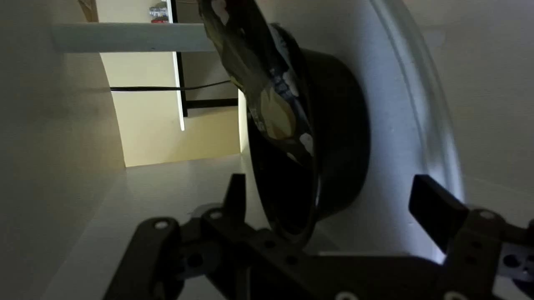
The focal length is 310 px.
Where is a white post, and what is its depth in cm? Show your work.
Pixel: (80, 36)
Opposite edges: (133, 23), (133, 51)
Apparent span = 51 − 23 = 28 px
Real span ≈ 3.0 cm
Depth = focal length × real span ÷ apparent span = 310 × 3.0 ÷ 28 = 33.2 cm
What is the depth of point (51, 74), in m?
0.304
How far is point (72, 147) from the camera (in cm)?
34.2
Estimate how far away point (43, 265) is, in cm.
24.8
